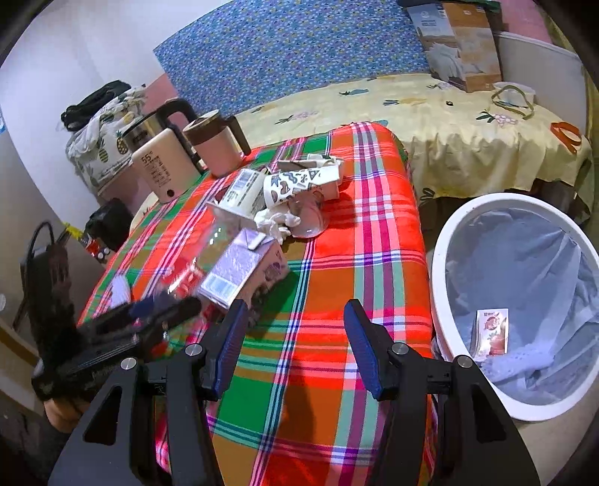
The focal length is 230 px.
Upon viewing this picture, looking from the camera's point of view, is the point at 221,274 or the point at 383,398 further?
the point at 221,274

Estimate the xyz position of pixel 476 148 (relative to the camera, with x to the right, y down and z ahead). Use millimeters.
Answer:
(464, -251, 403)

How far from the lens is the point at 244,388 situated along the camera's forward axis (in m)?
0.153

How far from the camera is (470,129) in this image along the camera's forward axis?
1.350 ft

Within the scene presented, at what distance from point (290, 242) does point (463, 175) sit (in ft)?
1.750

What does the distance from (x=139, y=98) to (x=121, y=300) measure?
125.7 centimetres

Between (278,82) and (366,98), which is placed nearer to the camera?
(366,98)

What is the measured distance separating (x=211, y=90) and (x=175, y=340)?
1.561 meters

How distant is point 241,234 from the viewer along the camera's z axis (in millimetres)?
193

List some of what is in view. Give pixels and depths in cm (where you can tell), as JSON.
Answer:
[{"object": "wrapper", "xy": [492, 331]}, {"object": "bin", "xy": [441, 262], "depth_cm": 16.3}]

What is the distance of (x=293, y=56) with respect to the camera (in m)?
1.008

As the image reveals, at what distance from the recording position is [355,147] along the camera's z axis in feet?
1.141

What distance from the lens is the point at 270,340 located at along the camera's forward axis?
177mm

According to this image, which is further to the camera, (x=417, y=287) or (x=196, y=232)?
(x=196, y=232)

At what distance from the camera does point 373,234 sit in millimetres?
213

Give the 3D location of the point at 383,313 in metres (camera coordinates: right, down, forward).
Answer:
(0.068, 0.049, 0.160)

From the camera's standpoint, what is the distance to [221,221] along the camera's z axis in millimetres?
225

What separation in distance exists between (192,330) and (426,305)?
0.218m
